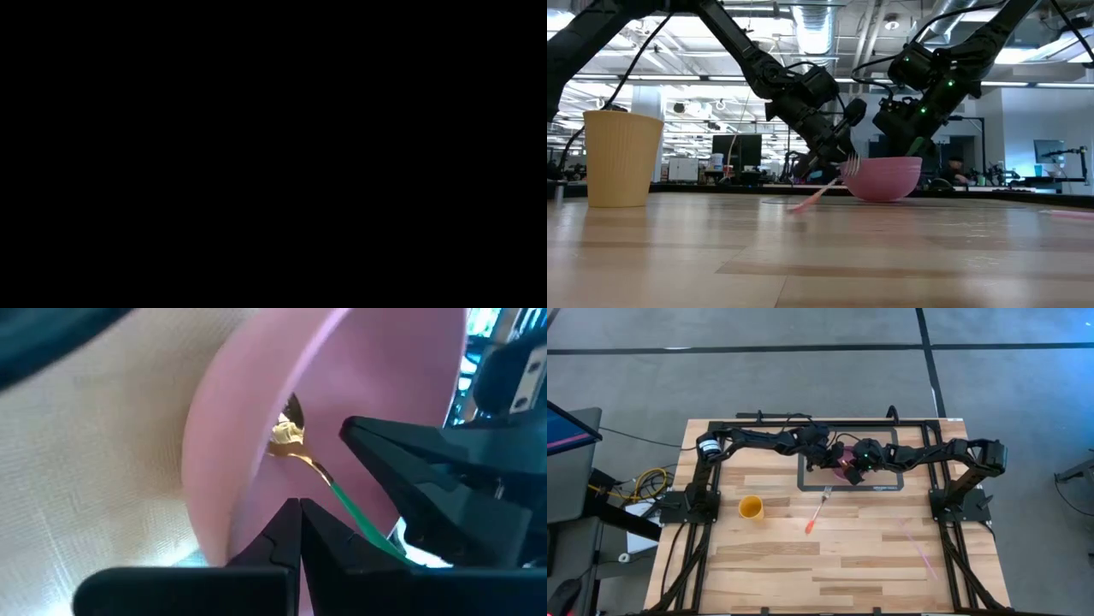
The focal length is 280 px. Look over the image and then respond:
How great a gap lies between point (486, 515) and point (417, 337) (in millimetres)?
91

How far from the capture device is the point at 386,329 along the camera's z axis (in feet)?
0.466

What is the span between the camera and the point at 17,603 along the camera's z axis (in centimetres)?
9.5

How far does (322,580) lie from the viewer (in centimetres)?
7.4

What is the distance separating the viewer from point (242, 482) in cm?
7.3

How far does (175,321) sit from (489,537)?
0.138m

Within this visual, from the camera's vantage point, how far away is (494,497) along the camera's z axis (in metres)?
0.107

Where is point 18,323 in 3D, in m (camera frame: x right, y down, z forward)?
(-0.066, -0.036, 0.071)

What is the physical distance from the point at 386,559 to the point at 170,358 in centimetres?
9.8

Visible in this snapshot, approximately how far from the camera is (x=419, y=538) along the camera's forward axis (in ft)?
0.425

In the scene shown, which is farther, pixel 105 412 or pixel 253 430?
pixel 105 412

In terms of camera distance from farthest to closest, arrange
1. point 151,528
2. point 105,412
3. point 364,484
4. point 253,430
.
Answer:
point 364,484 > point 151,528 > point 105,412 > point 253,430

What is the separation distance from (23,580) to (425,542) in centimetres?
15.8

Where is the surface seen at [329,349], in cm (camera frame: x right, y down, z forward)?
(3.0, -6.4, 15.4)

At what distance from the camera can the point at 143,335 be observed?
94 millimetres

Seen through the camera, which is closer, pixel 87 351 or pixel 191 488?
pixel 87 351

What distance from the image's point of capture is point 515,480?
104 millimetres

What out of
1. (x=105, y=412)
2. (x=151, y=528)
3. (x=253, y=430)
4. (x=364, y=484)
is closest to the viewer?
(x=253, y=430)

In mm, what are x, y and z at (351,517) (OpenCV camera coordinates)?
(46, 32, 168)

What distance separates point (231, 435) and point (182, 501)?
6.8cm

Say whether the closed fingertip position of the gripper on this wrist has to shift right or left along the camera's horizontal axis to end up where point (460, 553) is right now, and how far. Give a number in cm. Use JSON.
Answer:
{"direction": "right", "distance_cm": 6.5}

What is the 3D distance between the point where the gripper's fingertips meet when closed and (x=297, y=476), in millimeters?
60

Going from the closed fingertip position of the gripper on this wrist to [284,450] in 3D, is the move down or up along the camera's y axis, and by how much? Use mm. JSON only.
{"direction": "up", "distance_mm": 26}

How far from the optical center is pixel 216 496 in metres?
0.085

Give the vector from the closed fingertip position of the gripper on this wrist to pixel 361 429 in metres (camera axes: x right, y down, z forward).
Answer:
(0.025, -0.033, 0.004)

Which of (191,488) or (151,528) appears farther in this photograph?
(151,528)

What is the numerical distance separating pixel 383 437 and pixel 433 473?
24 mm
